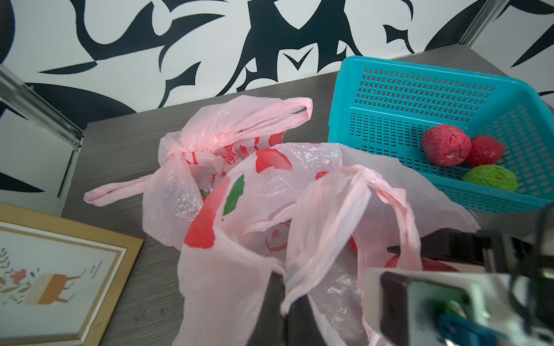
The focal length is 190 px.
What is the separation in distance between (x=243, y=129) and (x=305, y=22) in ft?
1.21

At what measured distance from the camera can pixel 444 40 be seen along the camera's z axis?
24.73 inches

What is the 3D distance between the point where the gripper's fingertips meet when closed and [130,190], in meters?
0.29

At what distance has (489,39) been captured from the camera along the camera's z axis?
607 mm

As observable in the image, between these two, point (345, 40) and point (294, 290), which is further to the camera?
point (345, 40)

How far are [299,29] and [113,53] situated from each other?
1.318 feet

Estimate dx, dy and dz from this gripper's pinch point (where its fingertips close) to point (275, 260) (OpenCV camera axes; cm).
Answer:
(-0.2, -0.7, 0.1)

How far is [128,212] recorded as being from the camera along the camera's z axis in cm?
35.9

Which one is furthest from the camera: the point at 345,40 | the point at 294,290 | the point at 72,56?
the point at 345,40

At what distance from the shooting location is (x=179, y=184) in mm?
242

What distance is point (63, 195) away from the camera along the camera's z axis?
0.38 metres

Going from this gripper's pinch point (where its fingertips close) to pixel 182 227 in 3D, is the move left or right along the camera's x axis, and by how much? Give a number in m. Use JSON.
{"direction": "left", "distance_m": 0.124}

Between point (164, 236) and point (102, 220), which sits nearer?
point (164, 236)

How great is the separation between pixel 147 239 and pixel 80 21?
0.38 metres

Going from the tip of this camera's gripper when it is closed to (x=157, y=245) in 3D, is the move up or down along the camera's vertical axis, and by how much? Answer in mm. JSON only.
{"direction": "down", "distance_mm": 74}

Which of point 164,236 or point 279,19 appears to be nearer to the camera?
point 164,236

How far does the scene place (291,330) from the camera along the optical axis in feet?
0.20

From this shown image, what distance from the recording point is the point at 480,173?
32.7 cm

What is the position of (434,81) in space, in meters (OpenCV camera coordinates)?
(0.318, -0.166, 0.400)

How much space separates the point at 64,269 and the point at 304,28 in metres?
0.59

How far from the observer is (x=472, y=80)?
383 mm

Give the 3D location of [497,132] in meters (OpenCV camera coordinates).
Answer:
(0.437, -0.065, 0.390)

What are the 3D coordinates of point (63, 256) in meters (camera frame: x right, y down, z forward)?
(-0.276, 0.106, 0.245)

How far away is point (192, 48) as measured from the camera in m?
0.42

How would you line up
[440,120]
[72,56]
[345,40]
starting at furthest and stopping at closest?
[345,40]
[440,120]
[72,56]

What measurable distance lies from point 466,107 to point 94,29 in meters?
0.75

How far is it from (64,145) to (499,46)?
1.20 metres
